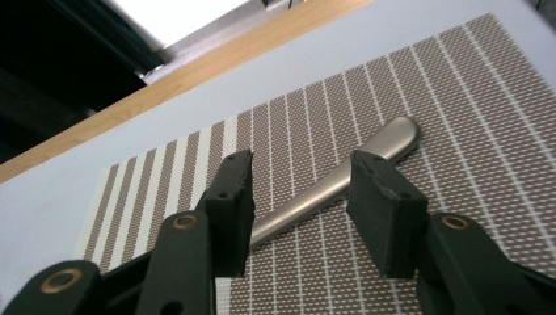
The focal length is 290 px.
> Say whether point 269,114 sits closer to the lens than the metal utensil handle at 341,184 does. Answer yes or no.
no
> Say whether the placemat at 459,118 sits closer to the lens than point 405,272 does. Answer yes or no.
no
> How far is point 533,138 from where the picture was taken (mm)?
Roughly 108 mm from the viewpoint.
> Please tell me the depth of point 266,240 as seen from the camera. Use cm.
Approximately 14.2 cm.
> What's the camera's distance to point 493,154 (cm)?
About 11.2 cm.
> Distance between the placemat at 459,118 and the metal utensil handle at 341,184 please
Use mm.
~59 mm
